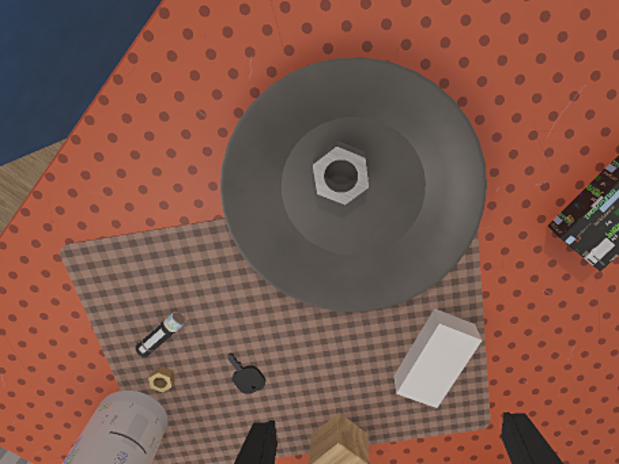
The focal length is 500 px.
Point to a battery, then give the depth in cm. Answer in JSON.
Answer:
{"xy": [159, 334], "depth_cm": 43.7}

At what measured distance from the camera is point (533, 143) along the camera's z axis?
368 mm

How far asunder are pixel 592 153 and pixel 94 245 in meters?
0.405

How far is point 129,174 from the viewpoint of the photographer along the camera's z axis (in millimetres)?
399

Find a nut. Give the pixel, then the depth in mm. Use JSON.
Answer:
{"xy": [333, 188], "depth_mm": 372}

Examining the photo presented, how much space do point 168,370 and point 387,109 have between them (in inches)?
12.00

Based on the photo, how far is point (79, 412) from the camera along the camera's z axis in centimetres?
49.7

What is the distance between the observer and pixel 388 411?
0.475 meters

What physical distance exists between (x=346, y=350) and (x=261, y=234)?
0.139m

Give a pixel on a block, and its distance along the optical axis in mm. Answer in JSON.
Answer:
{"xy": [437, 358], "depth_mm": 419}

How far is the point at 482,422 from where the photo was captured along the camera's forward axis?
0.475 m

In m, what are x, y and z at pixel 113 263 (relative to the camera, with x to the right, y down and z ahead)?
(-0.162, 0.026, 0.429)

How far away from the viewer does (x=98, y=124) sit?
0.385 m

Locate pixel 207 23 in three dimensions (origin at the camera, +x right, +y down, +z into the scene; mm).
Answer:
(-70, -144, 353)

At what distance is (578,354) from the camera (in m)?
0.440

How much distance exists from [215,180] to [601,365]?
388mm

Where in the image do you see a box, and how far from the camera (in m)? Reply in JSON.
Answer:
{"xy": [618, 192], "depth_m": 0.351}

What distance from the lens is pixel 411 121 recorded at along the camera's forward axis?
0.358m

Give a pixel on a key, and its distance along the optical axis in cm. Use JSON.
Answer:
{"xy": [246, 377], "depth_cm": 46.4}

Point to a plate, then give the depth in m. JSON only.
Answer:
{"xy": [384, 222], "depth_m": 0.395}
